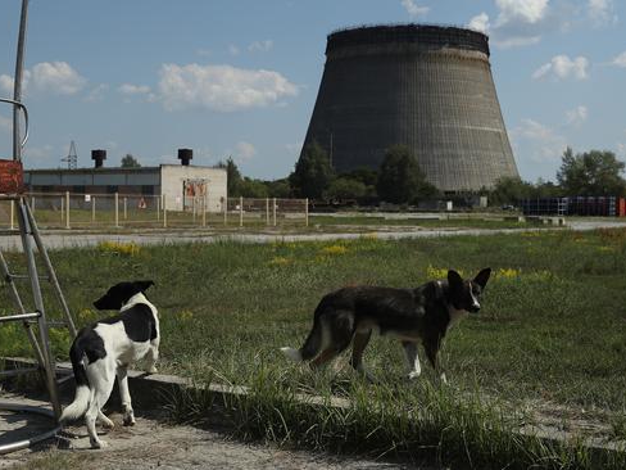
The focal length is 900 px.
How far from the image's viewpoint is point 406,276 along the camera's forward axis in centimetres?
1352

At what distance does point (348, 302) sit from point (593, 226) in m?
39.0

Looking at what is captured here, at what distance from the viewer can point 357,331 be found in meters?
5.84

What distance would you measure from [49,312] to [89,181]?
66834 millimetres

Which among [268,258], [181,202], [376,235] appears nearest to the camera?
[268,258]

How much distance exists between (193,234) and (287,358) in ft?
78.9

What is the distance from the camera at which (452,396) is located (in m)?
4.79

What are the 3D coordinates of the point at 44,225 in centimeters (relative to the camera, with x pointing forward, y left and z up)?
(3495, 1027, 37)

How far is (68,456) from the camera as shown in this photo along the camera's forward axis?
473 centimetres

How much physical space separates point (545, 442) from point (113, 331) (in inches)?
98.8

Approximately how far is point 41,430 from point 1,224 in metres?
29.7

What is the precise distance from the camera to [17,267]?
45.3ft

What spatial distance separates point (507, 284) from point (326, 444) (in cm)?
801

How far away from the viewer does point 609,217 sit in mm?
71205

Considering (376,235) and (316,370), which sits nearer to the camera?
(316,370)

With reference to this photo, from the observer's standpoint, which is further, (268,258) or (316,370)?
(268,258)

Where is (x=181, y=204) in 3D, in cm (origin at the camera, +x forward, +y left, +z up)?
(6340, 916, 210)

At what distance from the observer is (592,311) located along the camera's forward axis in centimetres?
1021

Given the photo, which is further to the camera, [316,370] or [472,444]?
[316,370]

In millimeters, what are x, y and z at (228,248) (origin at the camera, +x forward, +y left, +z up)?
(18488, 1709, -274)

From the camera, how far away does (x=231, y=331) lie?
8208mm

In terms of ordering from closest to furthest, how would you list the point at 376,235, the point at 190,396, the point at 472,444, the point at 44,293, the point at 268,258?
the point at 472,444 → the point at 190,396 → the point at 44,293 → the point at 268,258 → the point at 376,235

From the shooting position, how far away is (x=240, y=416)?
17.4 feet
